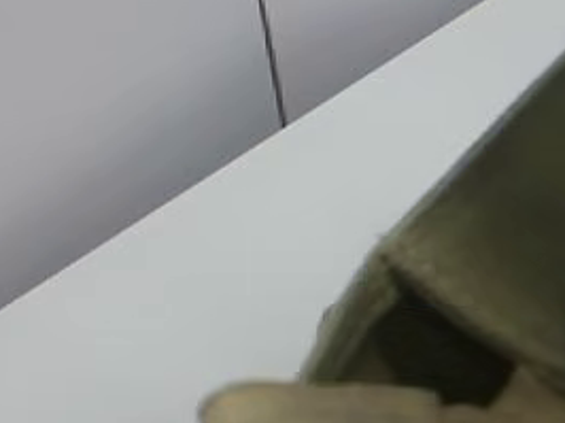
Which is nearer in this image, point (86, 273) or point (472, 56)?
point (86, 273)

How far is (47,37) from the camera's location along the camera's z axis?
18.76 inches

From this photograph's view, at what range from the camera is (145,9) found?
1.681 ft

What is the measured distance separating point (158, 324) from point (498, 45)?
272 mm

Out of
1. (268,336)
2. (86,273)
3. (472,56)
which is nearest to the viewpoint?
(268,336)

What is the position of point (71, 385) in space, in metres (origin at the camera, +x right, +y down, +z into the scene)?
(-0.088, 0.073, 0.432)

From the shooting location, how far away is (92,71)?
1.646ft

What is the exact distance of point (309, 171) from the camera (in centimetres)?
53.2

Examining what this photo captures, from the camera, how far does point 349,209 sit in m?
0.499

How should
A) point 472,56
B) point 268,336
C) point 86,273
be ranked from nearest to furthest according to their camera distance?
point 268,336 < point 86,273 < point 472,56

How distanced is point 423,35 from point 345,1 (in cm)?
8.1

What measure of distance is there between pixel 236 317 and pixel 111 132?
0.130m

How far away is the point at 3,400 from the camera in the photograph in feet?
1.415

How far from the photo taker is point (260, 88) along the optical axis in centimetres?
58.6

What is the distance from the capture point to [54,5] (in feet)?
1.554

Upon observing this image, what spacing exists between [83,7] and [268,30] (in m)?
0.124

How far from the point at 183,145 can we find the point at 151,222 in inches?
2.32

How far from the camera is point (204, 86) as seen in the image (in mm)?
556

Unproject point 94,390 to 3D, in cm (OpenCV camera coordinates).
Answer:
(-7.8, 7.4, 42.8)

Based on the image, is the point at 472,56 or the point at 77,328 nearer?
the point at 77,328

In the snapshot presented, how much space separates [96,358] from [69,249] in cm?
9.9

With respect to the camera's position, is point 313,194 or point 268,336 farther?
point 313,194

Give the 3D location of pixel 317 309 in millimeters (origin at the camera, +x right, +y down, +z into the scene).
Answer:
(15, 42, 446)
